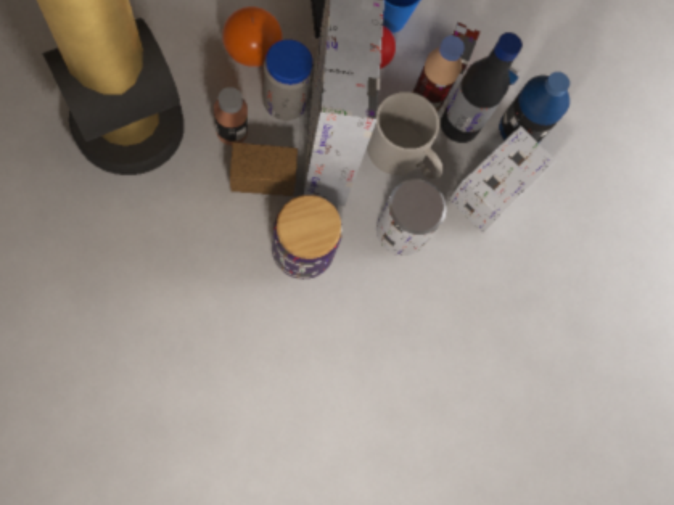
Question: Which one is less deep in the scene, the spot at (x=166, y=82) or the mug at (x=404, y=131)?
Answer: the spot at (x=166, y=82)

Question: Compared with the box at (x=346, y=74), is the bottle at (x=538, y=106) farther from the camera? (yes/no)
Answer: yes

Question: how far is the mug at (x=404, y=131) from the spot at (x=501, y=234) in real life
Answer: 0.202 m

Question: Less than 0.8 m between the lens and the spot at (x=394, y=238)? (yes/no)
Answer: no

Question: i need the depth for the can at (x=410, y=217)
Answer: 0.949 m

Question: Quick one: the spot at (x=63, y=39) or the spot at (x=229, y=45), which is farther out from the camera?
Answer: the spot at (x=229, y=45)

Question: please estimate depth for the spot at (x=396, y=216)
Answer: 0.947 m

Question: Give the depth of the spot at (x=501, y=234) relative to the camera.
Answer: 1.074 m

